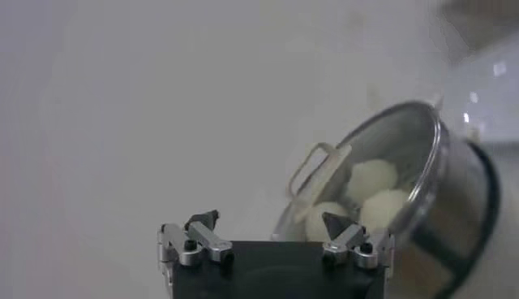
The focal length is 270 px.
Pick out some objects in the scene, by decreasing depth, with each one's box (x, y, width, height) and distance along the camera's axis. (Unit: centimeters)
white ball: [346, 159, 52, 47]; 42.9 cm
white ball: [305, 202, 42, 40]; 41.8 cm

